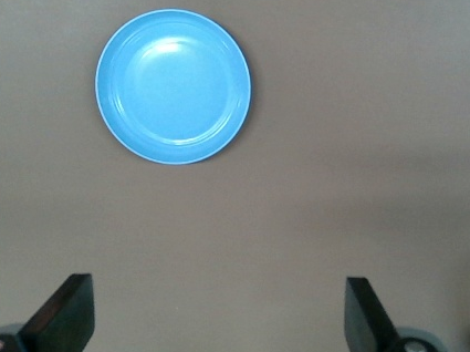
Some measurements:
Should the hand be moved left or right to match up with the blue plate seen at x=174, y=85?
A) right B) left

B

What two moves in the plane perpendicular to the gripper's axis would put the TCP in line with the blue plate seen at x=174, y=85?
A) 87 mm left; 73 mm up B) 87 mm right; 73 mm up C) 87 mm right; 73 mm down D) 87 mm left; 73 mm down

A

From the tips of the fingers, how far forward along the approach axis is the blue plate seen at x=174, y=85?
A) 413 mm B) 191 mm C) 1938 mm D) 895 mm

A

